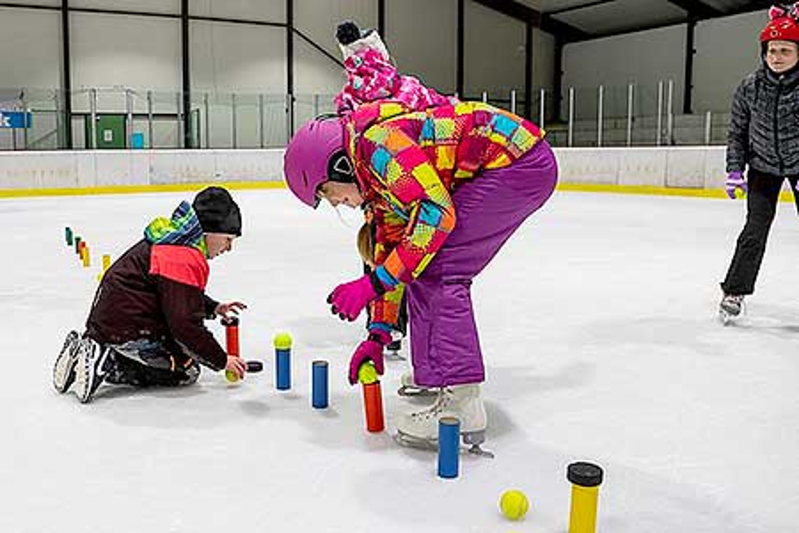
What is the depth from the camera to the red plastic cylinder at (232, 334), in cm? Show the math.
Opposite edges: (230, 316), (232, 355)
Actual span across the view ~ 13.0 cm
Apparent span = sqrt((232 - 230)**2 + (355 - 316)**2) = 39 px
Focal length ~ 880 px
Depth = focal length * actual span / apparent span = 880 * 13.0 / 39 = 293.3 cm
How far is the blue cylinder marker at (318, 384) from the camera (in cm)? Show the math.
Opposite edges: (320, 359), (320, 409)
Actual span across the view ~ 14.0 cm
Apparent span = 409 - 359 = 50 px
Depth = focal length * actual span / apparent span = 880 * 14.0 / 50 = 246.4 cm
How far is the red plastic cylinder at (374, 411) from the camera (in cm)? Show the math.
Opposite edges: (371, 382), (375, 433)
Actual span across the view ~ 13.2 cm
Apparent span = sqrt((375 - 371)**2 + (433 - 382)**2) = 51 px
Depth = focal length * actual span / apparent span = 880 * 13.2 / 51 = 227.8 cm
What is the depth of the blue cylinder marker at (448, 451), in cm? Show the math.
Opposite edges: (449, 416), (448, 478)
Actual span across the view ~ 13.7 cm
Apparent span = sqrt((449 - 448)**2 + (478 - 416)**2) = 62 px
Depth = focal length * actual span / apparent span = 880 * 13.7 / 62 = 194.5 cm
